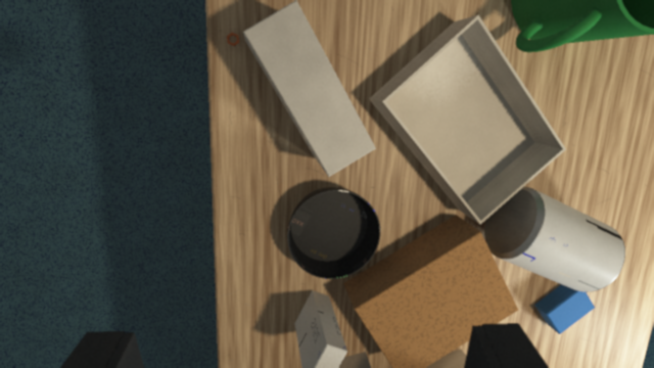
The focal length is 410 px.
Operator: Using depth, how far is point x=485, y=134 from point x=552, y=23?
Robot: 11cm
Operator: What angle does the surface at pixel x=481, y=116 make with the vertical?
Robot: 90°
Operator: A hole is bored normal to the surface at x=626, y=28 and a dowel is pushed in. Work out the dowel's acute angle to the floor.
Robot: 0°
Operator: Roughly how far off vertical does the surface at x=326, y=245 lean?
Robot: 90°
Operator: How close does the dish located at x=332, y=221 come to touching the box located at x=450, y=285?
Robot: 2cm
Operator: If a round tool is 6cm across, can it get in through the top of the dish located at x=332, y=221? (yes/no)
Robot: yes
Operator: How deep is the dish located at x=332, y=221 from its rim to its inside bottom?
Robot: 3cm
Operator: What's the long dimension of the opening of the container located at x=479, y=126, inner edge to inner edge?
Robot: 15cm
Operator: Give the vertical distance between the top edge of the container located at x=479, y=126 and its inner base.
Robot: 4cm
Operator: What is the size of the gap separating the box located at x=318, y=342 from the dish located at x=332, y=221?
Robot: 3cm
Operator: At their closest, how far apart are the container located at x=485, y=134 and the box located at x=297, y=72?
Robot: 3cm
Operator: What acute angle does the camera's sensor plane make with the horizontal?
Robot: 18°
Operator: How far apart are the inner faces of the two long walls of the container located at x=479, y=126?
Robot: 10cm
